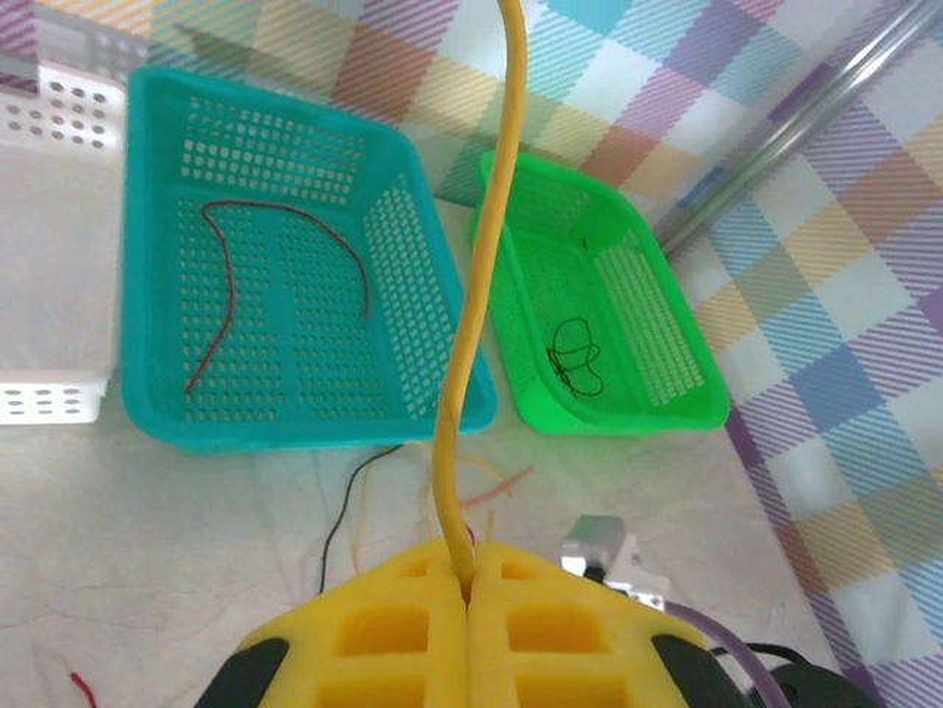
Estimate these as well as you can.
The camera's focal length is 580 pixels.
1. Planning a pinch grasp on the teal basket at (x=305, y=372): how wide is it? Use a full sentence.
The real-world width of the teal basket at (x=305, y=372) is close to 26.1cm.
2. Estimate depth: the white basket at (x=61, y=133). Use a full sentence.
From the look of it, the white basket at (x=61, y=133) is 49.8cm from the camera.
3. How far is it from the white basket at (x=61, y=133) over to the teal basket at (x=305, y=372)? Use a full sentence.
The Euclidean distance from the white basket at (x=61, y=133) to the teal basket at (x=305, y=372) measures 29.6cm.
